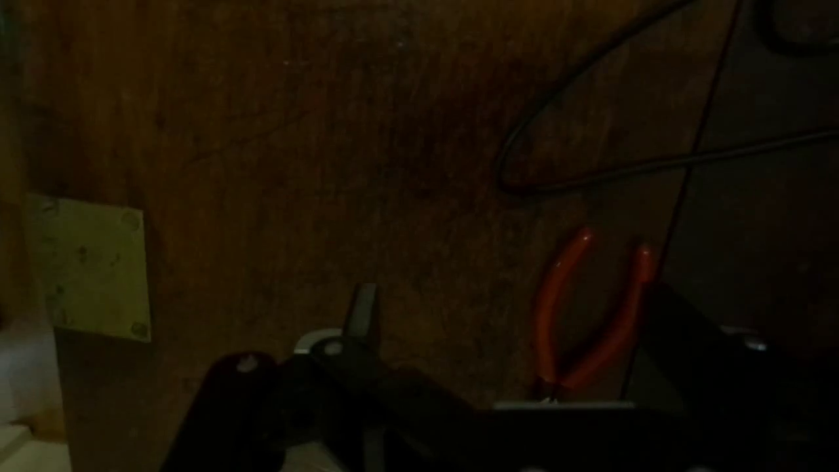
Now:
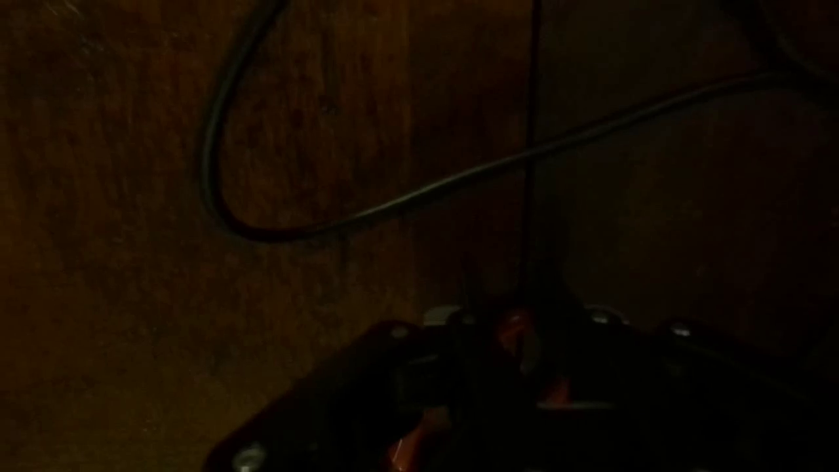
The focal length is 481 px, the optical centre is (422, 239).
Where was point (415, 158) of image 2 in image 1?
[607, 151]
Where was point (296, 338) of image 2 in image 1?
[483, 270]
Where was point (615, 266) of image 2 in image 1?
[737, 256]
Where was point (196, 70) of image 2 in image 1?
[469, 66]
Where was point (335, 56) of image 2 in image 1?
[569, 70]
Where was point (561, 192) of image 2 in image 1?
[709, 192]
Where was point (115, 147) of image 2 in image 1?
[397, 110]
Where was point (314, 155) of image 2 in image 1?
[535, 137]
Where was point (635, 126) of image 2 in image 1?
[776, 152]
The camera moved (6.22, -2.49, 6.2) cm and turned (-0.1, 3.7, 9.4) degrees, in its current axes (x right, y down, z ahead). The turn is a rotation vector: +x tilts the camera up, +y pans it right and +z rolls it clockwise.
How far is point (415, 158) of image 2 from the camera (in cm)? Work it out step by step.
Same point in image 1: (607, 151)
Lens distortion: small
Corrected for the turn = (607, 151) rotated by (0.1, -3.7, -9.4) degrees = (556, 126)
Disparity in x = 556 − 415 = 141 px
Pixels from centre = 556 − 422 = 134 px
Depth = (focal length × move right − pixels from centre × move ahead) / disparity = (481 × 6.22 − 134 × 6.2) / 141 = (2991.82 − 830.8) / 141 = 2161.02 / 141 = 15.3 cm
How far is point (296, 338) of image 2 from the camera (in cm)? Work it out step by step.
Same point in image 1: (483, 270)
Lens distortion: small
Corrected for the turn = (483, 270) rotated by (0.1, -3.7, -9.4) degrees = (456, 261)
Disparity in x = 456 − 296 = 160 px
Pixels from centre = 456 − 422 = 34 px
Depth = (focal length × move right − pixels from centre × move ahead) / disparity = (481 × 6.22 − 34 × 6.2) / 160 = (2991.82 − 210.8) / 160 = 2781.02 / 160 = 17.4 cm
